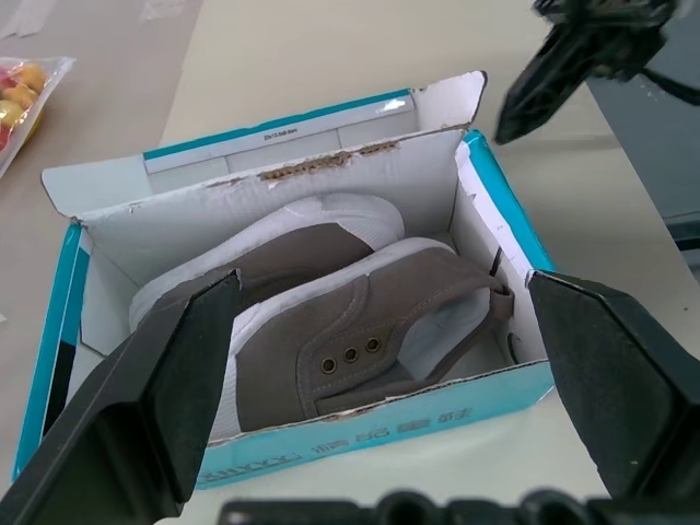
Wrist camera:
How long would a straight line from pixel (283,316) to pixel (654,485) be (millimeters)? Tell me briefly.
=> I get 152 millimetres.
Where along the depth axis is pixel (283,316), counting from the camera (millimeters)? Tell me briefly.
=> 195 millimetres, roughly.
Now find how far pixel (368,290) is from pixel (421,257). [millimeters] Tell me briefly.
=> Somewhere around 31 millimetres.
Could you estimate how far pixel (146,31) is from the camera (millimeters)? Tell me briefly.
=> Roughly 469 millimetres from the viewpoint.
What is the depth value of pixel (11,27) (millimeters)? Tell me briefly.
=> Maybe 501 millimetres.
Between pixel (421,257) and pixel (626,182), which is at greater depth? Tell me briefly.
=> Pixel (626,182) is further.
